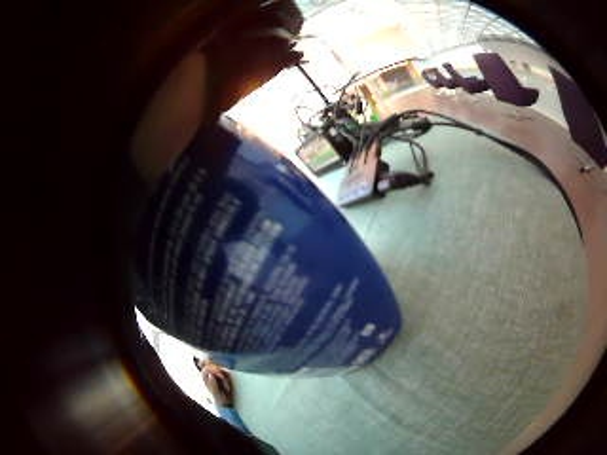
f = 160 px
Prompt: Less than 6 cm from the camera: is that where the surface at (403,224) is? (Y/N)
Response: N

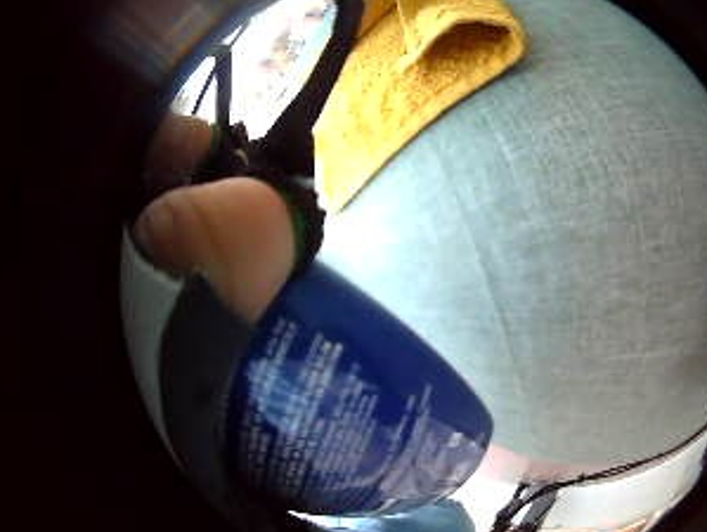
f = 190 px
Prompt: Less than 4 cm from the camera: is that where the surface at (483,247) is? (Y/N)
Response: N

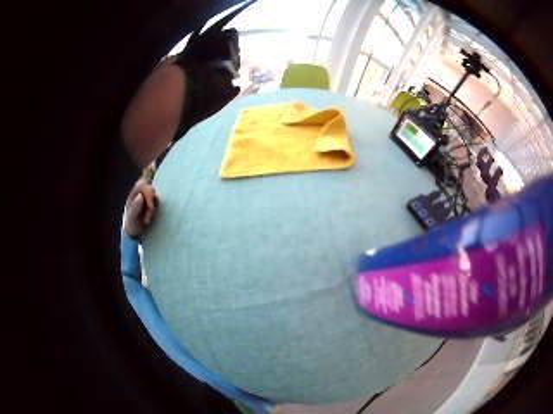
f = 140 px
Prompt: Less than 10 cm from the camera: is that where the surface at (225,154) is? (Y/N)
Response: N

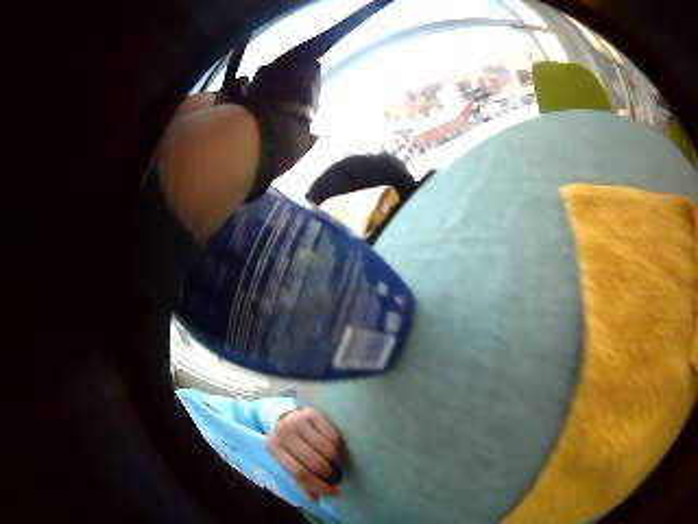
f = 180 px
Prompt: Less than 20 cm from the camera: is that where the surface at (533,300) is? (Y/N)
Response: Y

